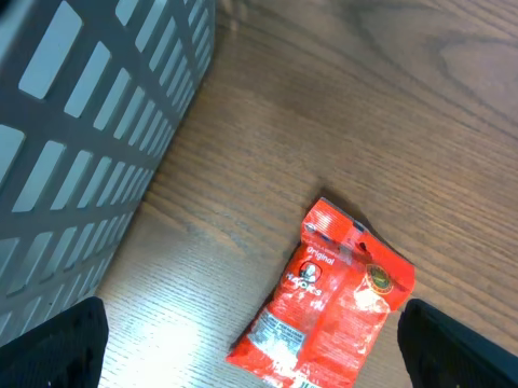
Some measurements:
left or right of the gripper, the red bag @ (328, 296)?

From what I can see, right.

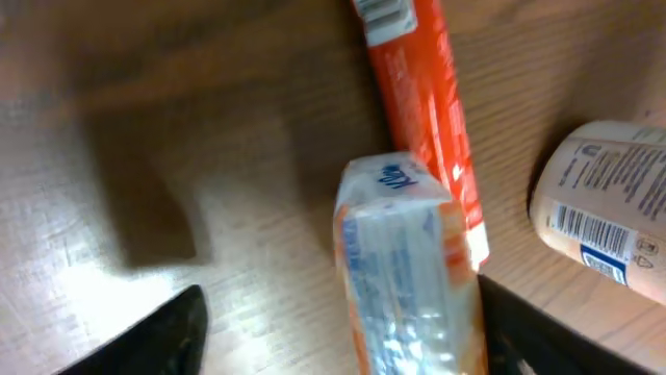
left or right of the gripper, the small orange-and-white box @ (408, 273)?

From what I can see, right.

